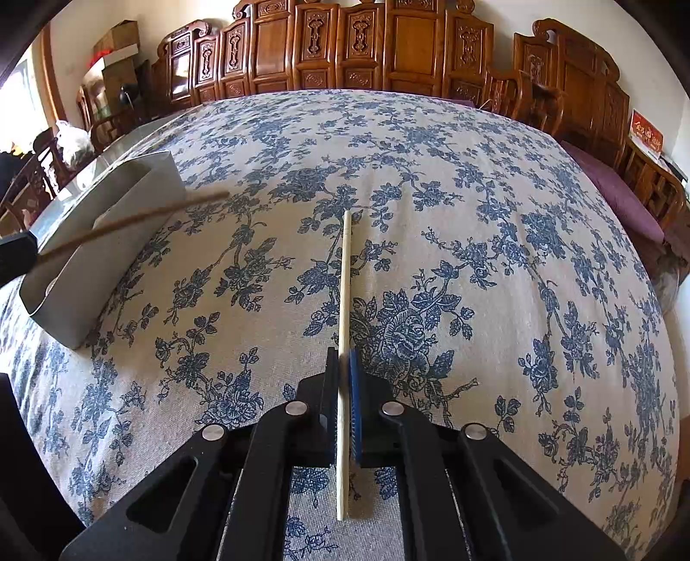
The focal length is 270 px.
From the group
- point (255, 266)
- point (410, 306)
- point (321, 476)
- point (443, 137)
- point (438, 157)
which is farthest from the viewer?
point (443, 137)

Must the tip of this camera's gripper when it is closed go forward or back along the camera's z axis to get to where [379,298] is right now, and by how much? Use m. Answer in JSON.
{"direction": "forward", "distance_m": 0.023}

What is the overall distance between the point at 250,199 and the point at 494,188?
0.240 m

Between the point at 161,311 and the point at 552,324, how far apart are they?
26.3 cm

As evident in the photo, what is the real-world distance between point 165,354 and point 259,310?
0.222ft

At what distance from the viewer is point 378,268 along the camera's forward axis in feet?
0.542

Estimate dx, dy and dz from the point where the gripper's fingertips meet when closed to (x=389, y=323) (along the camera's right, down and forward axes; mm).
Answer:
(24, -19, 13)

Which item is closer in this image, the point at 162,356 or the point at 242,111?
the point at 162,356

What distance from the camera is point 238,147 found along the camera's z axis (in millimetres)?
303

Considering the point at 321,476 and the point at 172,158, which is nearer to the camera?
the point at 321,476

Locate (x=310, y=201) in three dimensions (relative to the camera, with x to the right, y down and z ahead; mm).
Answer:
(-27, -74, 211)

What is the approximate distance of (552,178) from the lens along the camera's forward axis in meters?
0.258

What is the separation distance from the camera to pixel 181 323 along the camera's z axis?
0.478 ft

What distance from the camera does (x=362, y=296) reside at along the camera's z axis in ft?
0.503

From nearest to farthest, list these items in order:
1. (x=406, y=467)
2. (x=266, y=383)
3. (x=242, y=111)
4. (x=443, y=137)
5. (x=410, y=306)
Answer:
1. (x=406, y=467)
2. (x=266, y=383)
3. (x=410, y=306)
4. (x=443, y=137)
5. (x=242, y=111)

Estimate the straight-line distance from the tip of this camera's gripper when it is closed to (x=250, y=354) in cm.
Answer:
5.1

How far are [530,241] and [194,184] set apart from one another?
13.51 inches

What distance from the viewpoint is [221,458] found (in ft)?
0.185

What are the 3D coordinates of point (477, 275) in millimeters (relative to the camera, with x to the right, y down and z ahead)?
(89, -11, 161)

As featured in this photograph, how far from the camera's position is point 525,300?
14.6 centimetres

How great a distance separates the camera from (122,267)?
16.8 centimetres

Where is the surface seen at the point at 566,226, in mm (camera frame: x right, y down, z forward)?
(228, -66, 195)

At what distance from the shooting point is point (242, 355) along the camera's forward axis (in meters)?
0.133

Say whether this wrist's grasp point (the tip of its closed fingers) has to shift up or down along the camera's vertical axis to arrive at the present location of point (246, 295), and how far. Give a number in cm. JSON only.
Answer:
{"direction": "up", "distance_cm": 3.4}

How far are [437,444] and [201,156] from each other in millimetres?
405

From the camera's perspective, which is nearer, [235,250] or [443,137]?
[235,250]

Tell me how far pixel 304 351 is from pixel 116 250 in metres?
0.182
